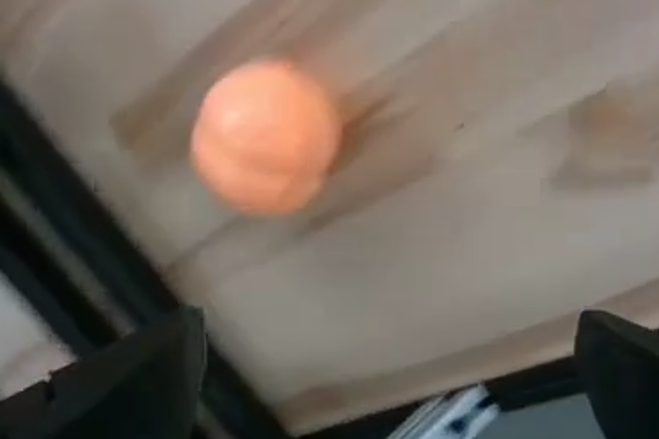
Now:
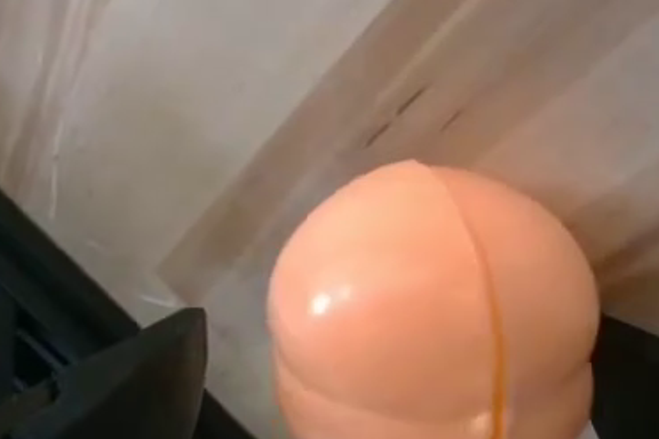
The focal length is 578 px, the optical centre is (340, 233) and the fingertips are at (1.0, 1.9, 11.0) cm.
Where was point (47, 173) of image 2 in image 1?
[34, 47]
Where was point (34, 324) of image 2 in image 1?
[13, 151]
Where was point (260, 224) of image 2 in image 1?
[187, 89]
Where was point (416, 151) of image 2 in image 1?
[280, 50]
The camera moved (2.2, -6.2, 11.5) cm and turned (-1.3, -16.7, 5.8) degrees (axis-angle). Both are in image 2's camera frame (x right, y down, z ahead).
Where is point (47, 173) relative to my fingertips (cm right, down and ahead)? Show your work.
Same point in image 1: (34, 47)
Lens distortion: small
With the camera's turn undone = (34, 47) rotated by (1.3, 16.7, -5.8) degrees = (209, 73)
Shift in x = 209 − 47 = 162 px
Pixels from centre = 209 − 340 = -131 px
Depth = (focal length × move right − pixels from centre × move ahead) / shift = (578 × 2.2 − (-131) × 11.5) / 162 = (1271.6 − (-1506.5)) / 162 = 2778.1 / 162 = 17.1 cm
Right of the camera = (x − centre x) × depth / focal length = (47 − 340) × 17.1 / 578 = -8.7 cm
Down from the camera = (y − centre y) × depth / focal length = (173 − 233) × 17.1 / 578 = -1.8 cm
Offset = (right, down, depth) − fingertips = (-8.7, -1.8, 17.1) − (1.0, 1.9, 11.0) = (-9.7, -3.7, 6.1) cm
Between the fingers? no
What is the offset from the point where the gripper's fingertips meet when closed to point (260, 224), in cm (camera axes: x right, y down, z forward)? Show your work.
Same point in image 1: (187, 89)
Lens distortion: small
With the camera's turn undone = (187, 89) rotated by (1.3, 16.7, -5.8) degrees = (344, 88)
Shift in y = 88 − 224 = -136 px
Pixels from centre = 88 − 233 = -145 px
Depth = (focal length × move down − pixels from centre × move ahead) / shift = (578 × (-6.2) − (-145) × 11.5) / (-136) = (-3583.6 − (-1667.5)) / (-136) = -1916.1 / (-136) = 14.1 cm
Right of the camera = (x − centre x) × depth / focal length = (260 − 340) × 14.1 / 578 = -2.0 cm
Down from the camera = (y − centre y) × depth / focal length = (224 − 233) × 14.1 / 578 = -0.2 cm
Offset = (right, down, depth) − fingertips = (-2.0, -0.2, 14.1) − (1.0, 1.9, 11.0) = (-3.0, -2.1, 3.1) cm
Between the fingers? no
